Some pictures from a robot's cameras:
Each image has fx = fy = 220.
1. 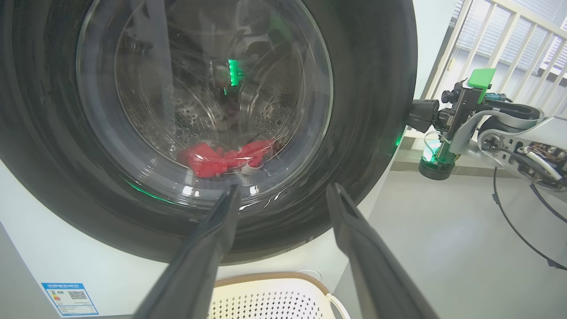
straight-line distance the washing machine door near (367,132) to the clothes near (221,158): 24.7cm
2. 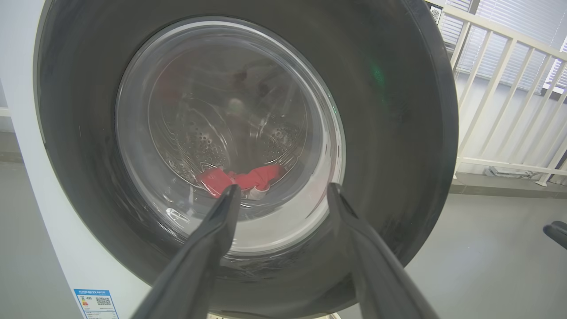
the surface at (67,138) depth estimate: 26.4cm
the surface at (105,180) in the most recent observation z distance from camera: 30.6cm
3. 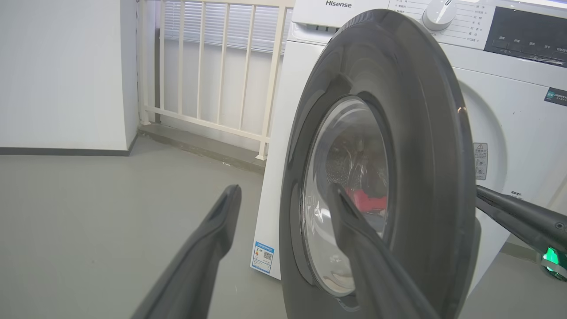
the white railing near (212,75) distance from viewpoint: 149.9cm
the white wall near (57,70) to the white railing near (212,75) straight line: 91.9cm
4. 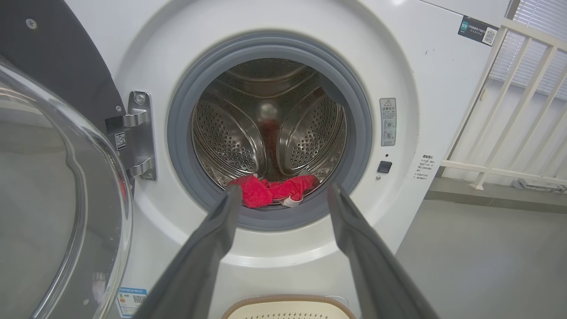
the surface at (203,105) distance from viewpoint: 66.1cm
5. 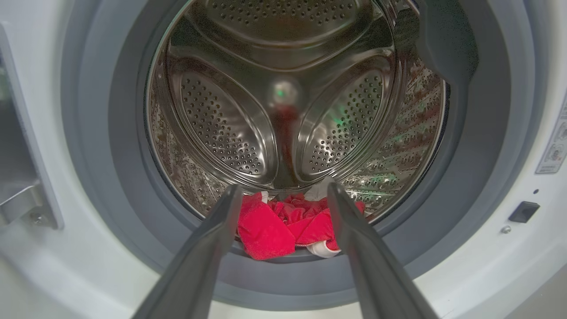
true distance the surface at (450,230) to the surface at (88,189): 28.7cm
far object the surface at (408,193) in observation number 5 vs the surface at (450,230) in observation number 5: the surface at (408,193) in observation number 5
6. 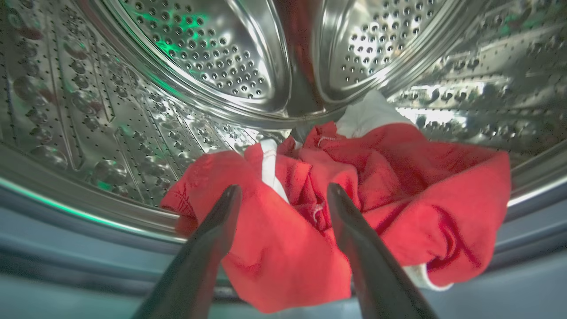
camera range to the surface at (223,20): 27.1cm
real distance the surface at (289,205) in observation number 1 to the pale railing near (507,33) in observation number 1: 177.0cm
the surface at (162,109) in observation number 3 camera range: 166.1cm
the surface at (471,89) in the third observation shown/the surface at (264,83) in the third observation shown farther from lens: the surface at (264,83) in the third observation shown
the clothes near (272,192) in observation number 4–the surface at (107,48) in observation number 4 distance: 34.6cm
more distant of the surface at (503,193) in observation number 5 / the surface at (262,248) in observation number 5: the surface at (262,248) in observation number 5
